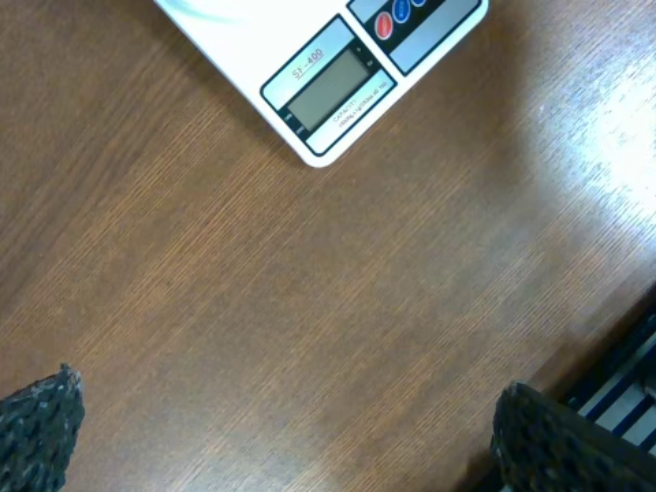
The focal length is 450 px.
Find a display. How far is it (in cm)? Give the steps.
Location: (317, 101)
Opposite edges: (298, 120), (358, 61)
Size in pixels = √((358 - 298)² + (120 - 61)²) = 84 px
True size ≈ 5.2 cm
Depth = focal length × true size / size in pixels = 450 × 5.2 / 84 = 27.9 cm
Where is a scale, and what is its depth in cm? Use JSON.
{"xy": [320, 59], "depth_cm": 26.8}
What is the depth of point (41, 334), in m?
0.30
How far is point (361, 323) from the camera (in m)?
0.30
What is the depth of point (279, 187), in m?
0.29
